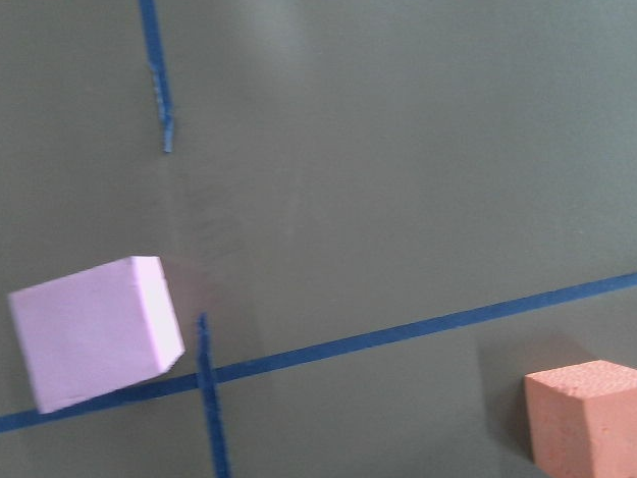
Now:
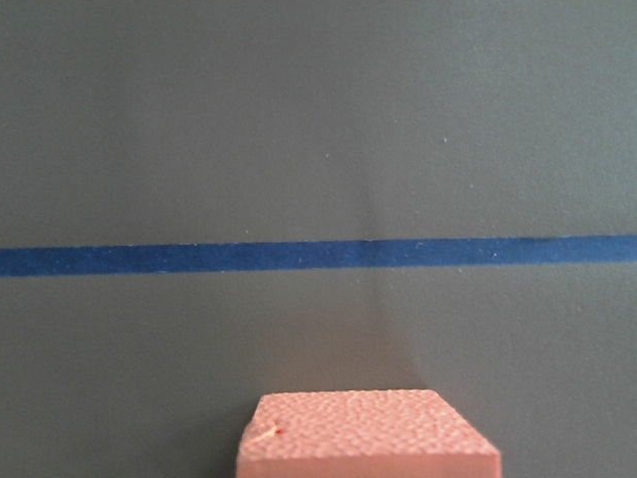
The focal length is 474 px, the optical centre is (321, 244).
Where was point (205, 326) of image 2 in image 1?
[485, 349]
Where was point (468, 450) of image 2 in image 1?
out of view
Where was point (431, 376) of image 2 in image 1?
[591, 352]
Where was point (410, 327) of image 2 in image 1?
[578, 330]
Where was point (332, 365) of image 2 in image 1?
[546, 356]
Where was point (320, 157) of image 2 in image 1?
[524, 254]
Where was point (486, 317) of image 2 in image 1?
[612, 318]
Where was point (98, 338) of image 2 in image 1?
[436, 366]
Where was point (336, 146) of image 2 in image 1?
[530, 246]
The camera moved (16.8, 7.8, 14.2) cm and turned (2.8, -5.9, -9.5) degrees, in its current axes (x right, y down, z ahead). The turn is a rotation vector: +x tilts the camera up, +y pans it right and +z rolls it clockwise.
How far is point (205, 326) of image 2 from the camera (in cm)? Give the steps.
In image 1: (485, 349)
Lens distortion: small
Without the rotation = (485, 349) rotated by (-2.8, 5.9, 9.5) degrees = (521, 410)
Parallax in x = 521 − 205 = 316 px
Pixels from centre = 521 − 321 = 200 px
Depth = (focal length × move right − pixels from centre × move ahead) / parallax = (474 × 16.8 − 200 × 14.2) / 316 = (7963.2 − 2840) / 316 = 5123.2 / 316 = 16.2 cm
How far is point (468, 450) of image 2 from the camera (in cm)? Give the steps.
In image 1: out of view, so can't triangulate
Depth ≈ 11.5 cm
